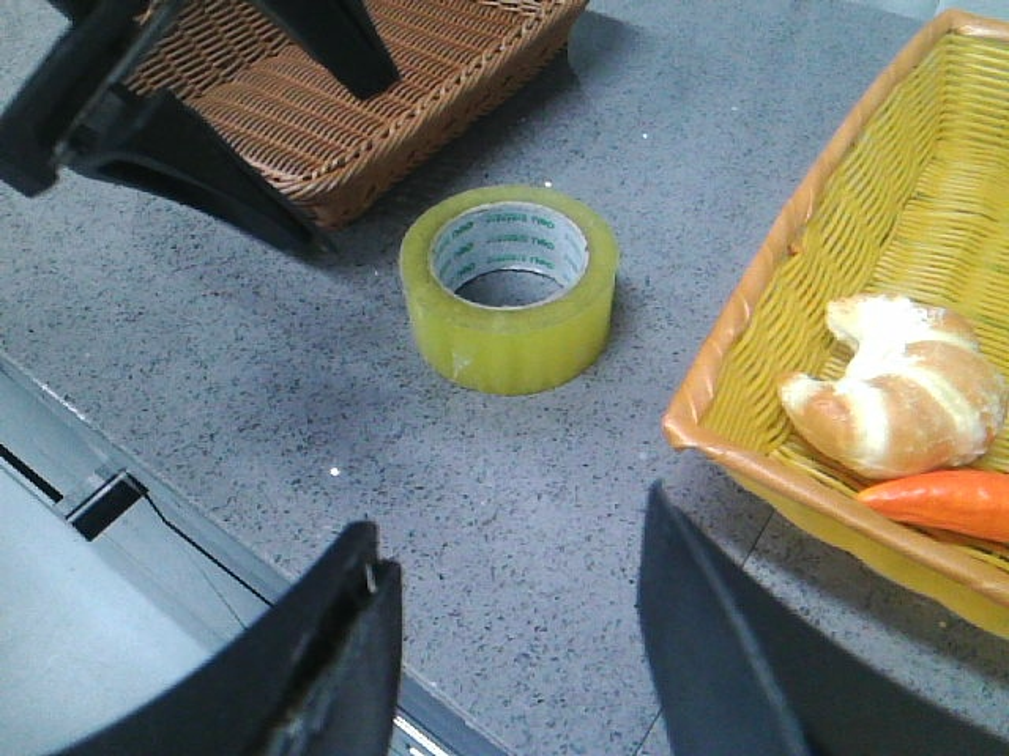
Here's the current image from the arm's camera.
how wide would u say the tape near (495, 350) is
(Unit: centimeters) 10.2
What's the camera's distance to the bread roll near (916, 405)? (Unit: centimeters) 31.2
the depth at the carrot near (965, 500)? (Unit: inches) 11.9
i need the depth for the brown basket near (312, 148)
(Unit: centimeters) 51.4
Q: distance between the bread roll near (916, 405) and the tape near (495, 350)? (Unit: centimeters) 17.9
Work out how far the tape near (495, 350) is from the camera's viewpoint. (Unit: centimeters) 37.1
